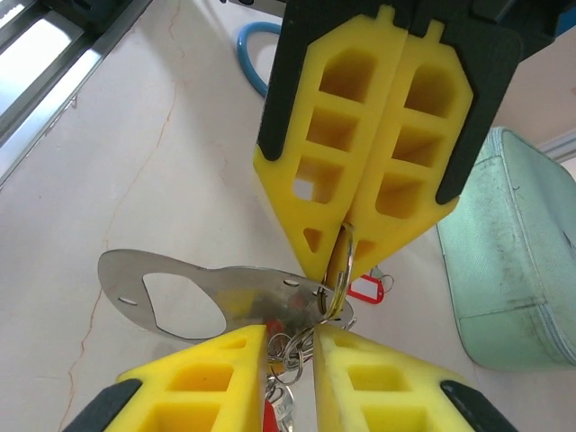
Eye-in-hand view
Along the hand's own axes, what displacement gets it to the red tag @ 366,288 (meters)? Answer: Right 0.066 meters, down 0.120 meters, forward 0.175 meters
